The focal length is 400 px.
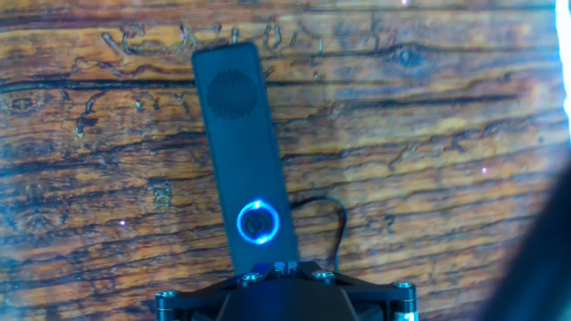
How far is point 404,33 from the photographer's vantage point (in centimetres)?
40.7

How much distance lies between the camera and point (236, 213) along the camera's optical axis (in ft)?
1.147

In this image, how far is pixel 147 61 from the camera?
15.77 inches

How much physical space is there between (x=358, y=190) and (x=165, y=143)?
0.652ft

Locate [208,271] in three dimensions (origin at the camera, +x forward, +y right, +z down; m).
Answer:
(0.403, -0.081, 0.105)

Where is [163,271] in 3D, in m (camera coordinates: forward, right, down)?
(0.403, -0.125, 0.105)

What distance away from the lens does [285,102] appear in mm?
404

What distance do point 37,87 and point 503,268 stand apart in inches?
19.68

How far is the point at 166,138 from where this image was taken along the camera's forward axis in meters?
0.401

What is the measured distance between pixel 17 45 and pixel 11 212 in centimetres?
16.5

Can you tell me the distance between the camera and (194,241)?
403mm

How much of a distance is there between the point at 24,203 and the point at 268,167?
0.824ft

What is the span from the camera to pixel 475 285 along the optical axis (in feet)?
1.345

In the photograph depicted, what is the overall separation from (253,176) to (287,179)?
2.55 inches

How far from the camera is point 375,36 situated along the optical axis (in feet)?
1.332

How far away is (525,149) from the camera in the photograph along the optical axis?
1.345ft

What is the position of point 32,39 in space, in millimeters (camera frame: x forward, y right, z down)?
(397, -252, -125)

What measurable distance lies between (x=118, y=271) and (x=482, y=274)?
36.5 centimetres
